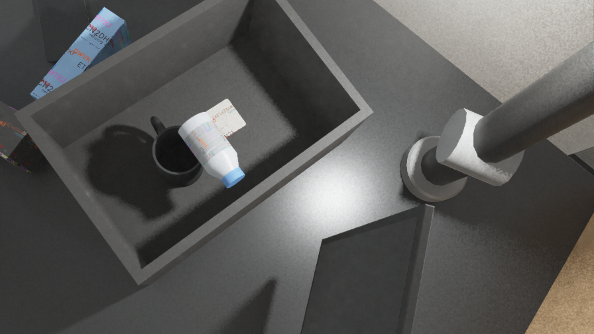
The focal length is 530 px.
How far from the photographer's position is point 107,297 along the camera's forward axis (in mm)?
786

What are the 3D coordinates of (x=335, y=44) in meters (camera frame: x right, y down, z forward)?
(0.067, -0.216, 0.938)

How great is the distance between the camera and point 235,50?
89.9cm

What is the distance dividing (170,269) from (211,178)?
153mm

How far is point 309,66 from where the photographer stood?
78.9cm

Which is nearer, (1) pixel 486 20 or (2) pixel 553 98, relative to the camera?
(2) pixel 553 98

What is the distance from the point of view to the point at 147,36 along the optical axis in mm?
703

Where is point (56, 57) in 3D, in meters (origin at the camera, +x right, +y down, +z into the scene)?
(-0.377, -0.171, 0.838)

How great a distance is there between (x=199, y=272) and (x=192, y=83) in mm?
304

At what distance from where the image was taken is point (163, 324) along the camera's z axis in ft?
2.599

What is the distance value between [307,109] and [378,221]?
16.84 inches

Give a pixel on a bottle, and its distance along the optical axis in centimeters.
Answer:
(211, 148), 70.2 centimeters

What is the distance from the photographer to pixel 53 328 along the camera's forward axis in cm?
76.5

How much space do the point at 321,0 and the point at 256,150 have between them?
0.990 feet

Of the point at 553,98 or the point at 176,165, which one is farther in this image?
the point at 176,165

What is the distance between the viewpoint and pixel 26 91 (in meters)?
0.827

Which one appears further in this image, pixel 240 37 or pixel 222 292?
pixel 240 37

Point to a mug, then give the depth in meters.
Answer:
(174,156), 0.840 meters

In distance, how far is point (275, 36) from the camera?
82.6 cm
